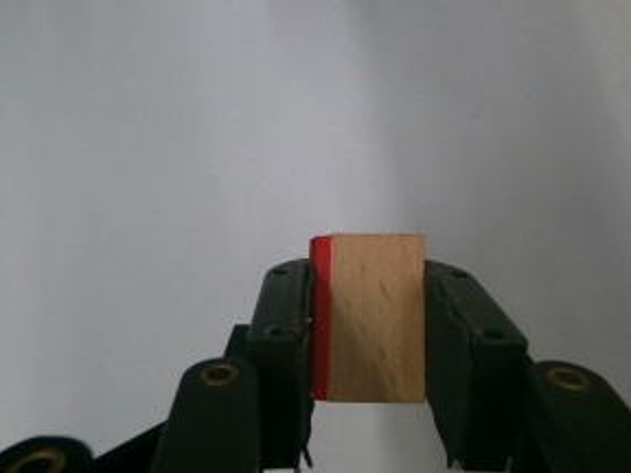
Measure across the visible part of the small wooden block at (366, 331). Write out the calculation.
Physical size ≈ 2.8 cm
Edge pixels: (366, 235), (366, 401)
Size in pixels = 401 - 235 = 166 px
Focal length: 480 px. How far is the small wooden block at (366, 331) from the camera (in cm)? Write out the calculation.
Distance = focal length · physical size / size in pixels = 480 · 2.8 / 166 = 8.1 cm
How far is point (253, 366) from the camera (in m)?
0.069
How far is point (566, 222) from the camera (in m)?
0.160
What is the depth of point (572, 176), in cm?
16.3
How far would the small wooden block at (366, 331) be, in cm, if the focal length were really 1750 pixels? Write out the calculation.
Distance = focal length · physical size / size in pixels = 1750 · 2.8 / 166 = 29.5 cm
